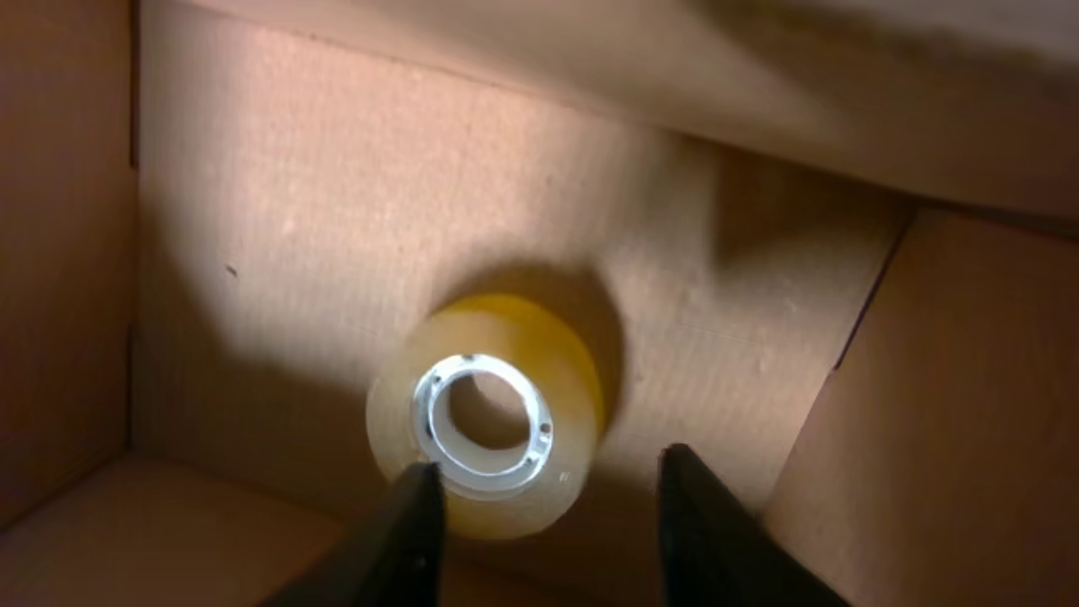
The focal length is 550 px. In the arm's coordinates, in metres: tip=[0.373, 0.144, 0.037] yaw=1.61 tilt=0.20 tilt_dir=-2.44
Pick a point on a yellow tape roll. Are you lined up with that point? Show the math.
Yellow tape roll: pixel (496, 336)
Spot straight below the gripper: (552, 414)
Error right in the image: about -0.013 m
Error up in the image: about 0.018 m
Image right, in the arm's axes = (cos(yaw), sin(yaw)) = (cos(1.61), sin(1.61)) = (-0.039, 0.999)
Image up, in the arm's axes = (-sin(yaw), cos(yaw)) = (-0.999, -0.039)
Move = error right * image right + error up * image up = -0.013 * (-0.039, 0.999) + 0.018 * (-0.999, -0.039) = (-0.017, -0.014) m
Target = tip + move = (0.373, 0.144) + (-0.017, -0.014) = (0.356, 0.130) m
Length of the move = sqrt((-0.017)^2 + (-0.014)^2) = 0.022 m
Lined up (within 0.02 m)? 0.022 >= 0.02, so no
